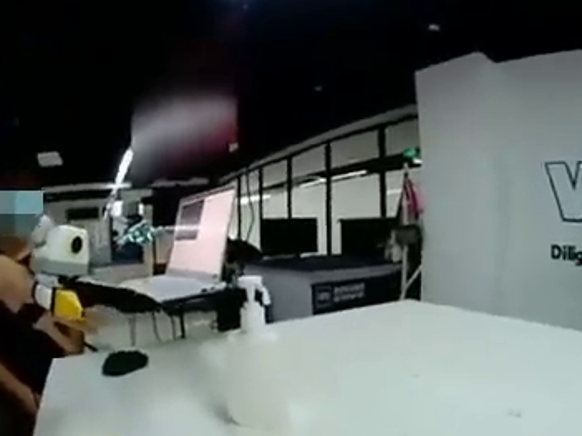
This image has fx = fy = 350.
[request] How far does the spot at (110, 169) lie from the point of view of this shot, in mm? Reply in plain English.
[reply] The z-distance from the camera to the spot at (110, 169) is 4664mm.
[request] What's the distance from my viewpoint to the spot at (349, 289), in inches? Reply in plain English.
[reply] The spot at (349, 289) has a depth from the camera of 107.3in.
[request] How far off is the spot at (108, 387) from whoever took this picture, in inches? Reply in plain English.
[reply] The spot at (108, 387) lies at roughly 19.7in from the camera.
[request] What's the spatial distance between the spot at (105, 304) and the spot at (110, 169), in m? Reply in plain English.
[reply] The estimated distance from the spot at (110, 169) to the spot at (105, 304) is 4.958m.
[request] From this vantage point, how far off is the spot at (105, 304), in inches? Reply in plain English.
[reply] The camera is separated from the spot at (105, 304) by 16.2in.
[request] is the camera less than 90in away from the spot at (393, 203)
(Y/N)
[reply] N
